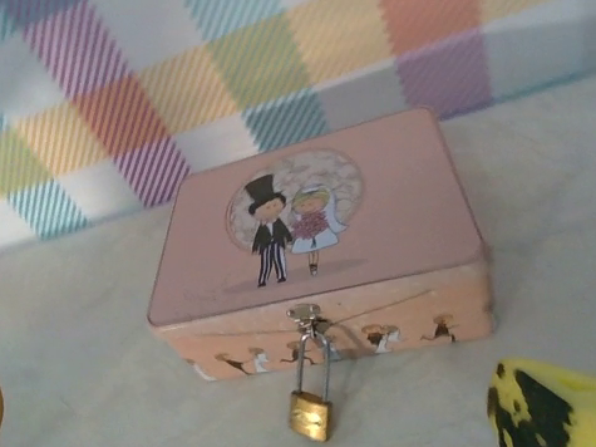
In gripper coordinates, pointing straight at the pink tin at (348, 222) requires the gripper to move down.
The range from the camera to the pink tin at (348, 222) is 35.5 centimeters.
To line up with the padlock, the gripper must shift right.
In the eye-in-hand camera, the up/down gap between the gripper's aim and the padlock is 21.1 centimeters down.
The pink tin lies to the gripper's right.
